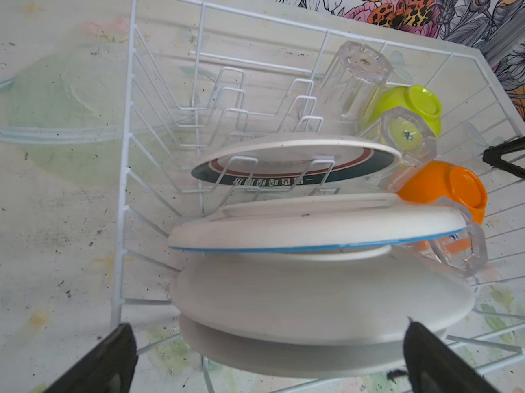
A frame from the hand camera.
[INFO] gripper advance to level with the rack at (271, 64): 39.5 cm
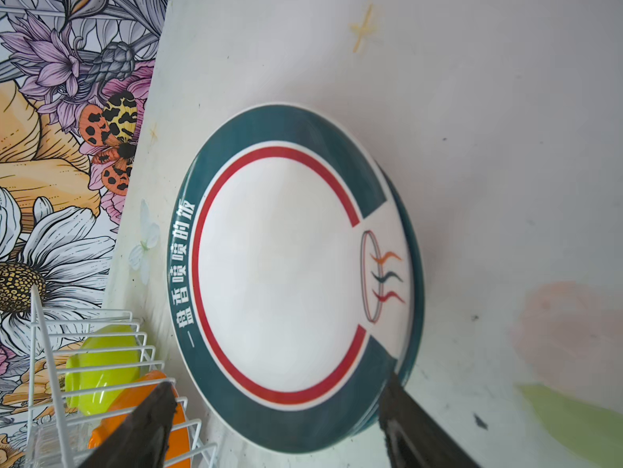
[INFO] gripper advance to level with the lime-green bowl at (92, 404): 12.7 cm
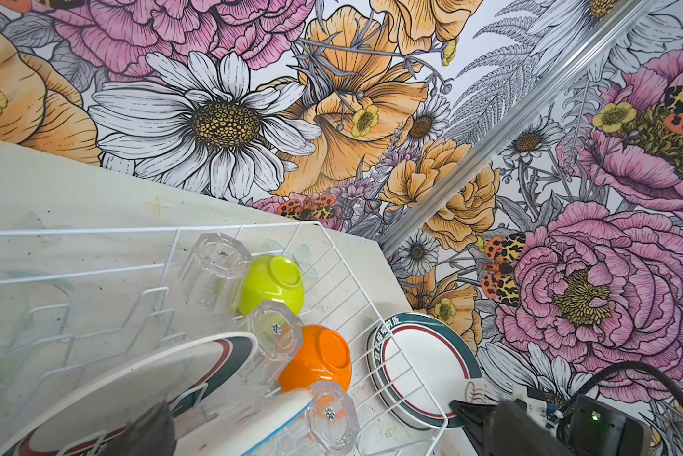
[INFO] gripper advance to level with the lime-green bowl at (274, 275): 31.5 cm
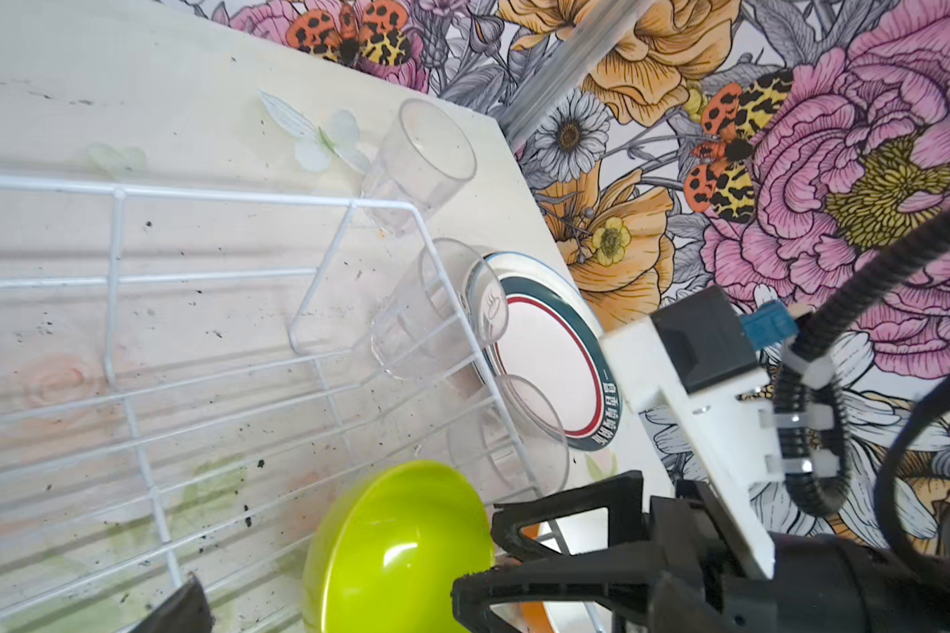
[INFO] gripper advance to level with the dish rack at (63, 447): 12.5 cm
